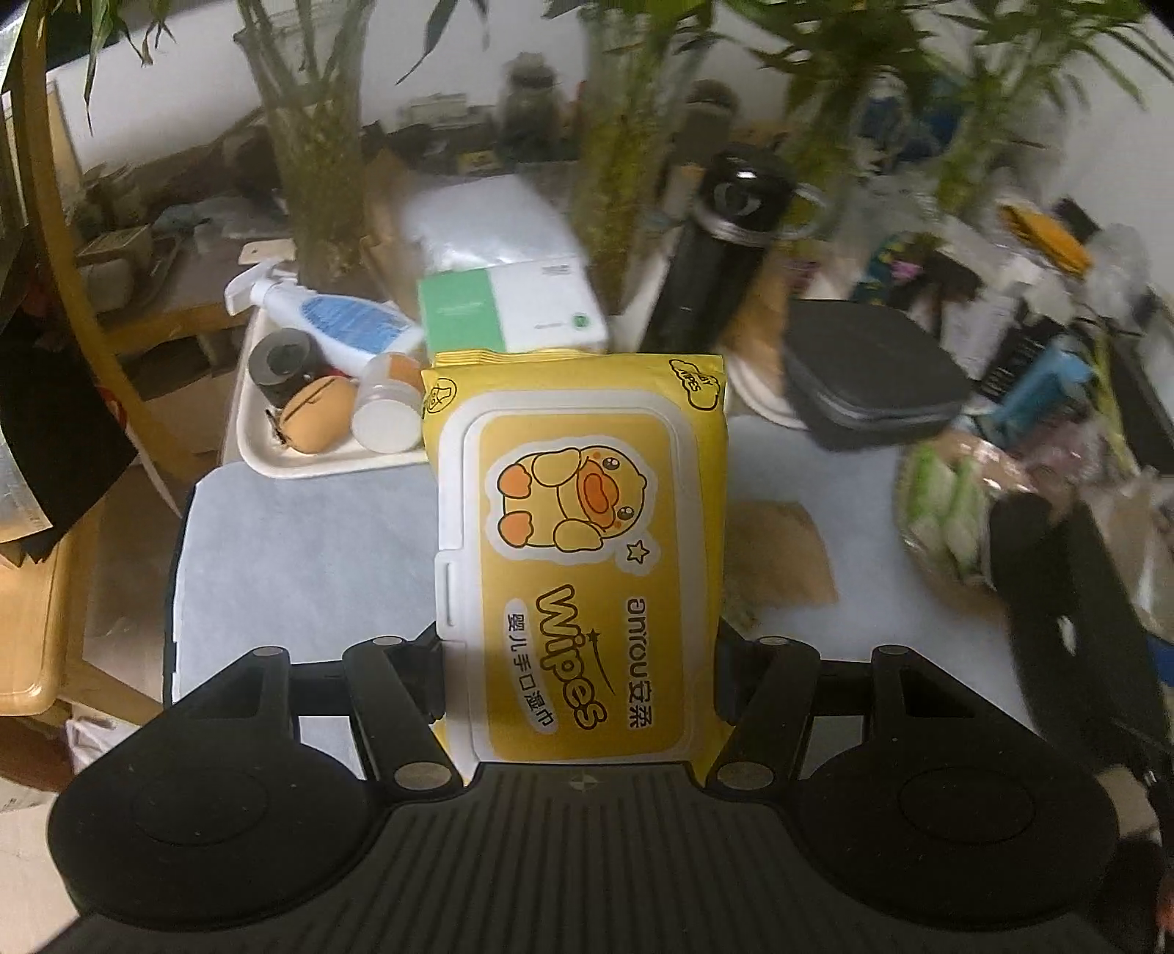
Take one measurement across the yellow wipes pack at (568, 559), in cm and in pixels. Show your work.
Actual size ≈ 6.4 cm
Endpoints: (436, 564), (721, 554)
Size in pixels = √((721 - 436)² + (564 - 554)²) = 285 px
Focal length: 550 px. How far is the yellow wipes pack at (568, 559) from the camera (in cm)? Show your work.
Depth = focal length × actual size / size in pixels = 550 × 6.4 / 285 = 12.4 cm
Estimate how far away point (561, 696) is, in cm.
10.8
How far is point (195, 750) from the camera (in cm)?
5.4
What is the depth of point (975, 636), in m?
0.411
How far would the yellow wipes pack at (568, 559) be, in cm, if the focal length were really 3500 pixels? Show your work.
Depth = focal length × actual size / size in pixels = 3500 × 6.4 / 285 = 78.6 cm
